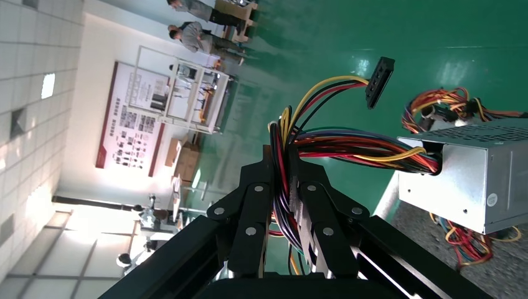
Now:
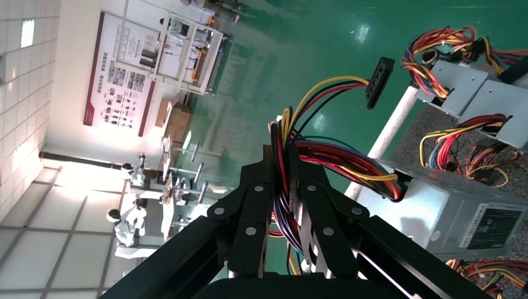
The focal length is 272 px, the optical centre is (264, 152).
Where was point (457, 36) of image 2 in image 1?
[452, 96]
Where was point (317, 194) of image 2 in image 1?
on the gripper
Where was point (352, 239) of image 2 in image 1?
on the gripper
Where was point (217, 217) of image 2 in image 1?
on the gripper
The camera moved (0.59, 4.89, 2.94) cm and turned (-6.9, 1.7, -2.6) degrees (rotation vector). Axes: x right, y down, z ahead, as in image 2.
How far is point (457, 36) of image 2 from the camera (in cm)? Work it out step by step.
Match in image 1: (452, 96)
Lens distortion: small
Without the rotation = (452, 96) rotated by (6.9, -1.7, 2.6) degrees = (449, 71)
Parallax in y = 71 - 36 = 35 px
Pixels from centre = 71 - 152 = -81 px
Depth = (focal length × move down - pixels from centre × move ahead) / parallax = (272 × 4.89 - (-81) × 2.94) / 35 = (1330.08 - (-238.14)) / 35 = 1568.22 / 35 = 44.8 cm
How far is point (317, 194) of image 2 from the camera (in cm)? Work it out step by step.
Match in image 1: it moves with the camera, so can't triangulate
Depth by eye ≈ 12.0 cm
